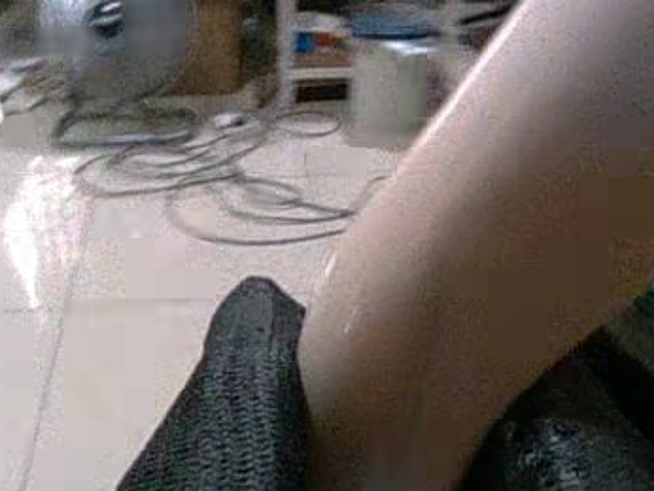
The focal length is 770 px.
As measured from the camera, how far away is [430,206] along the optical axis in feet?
0.21

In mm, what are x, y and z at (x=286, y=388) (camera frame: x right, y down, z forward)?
(-4, 14, 73)

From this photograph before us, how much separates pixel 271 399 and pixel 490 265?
0.02 m

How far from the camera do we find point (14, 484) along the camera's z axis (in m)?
0.99

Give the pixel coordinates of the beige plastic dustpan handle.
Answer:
(590,155)

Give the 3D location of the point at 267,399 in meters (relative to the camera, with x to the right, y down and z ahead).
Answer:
(-0.005, 0.014, 0.070)

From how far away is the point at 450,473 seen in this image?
0.239ft

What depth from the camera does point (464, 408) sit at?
0.07m

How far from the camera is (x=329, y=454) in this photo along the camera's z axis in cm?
7.5

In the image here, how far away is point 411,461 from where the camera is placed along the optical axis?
2.86 inches

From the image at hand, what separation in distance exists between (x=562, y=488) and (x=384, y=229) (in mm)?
26

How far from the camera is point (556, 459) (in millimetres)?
62

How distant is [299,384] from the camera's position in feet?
0.25
